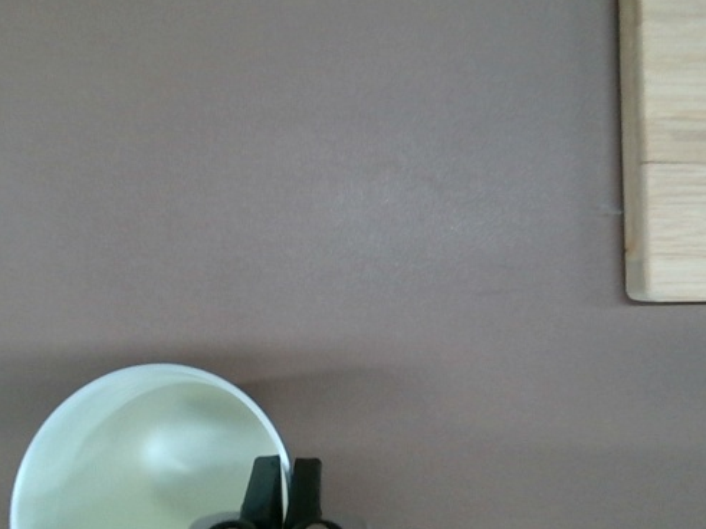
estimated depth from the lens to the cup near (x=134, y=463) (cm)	19.3
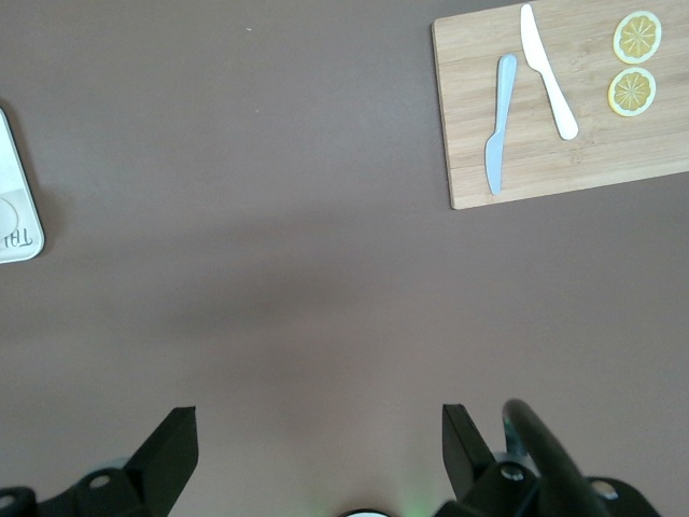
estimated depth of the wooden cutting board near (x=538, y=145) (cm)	54.3
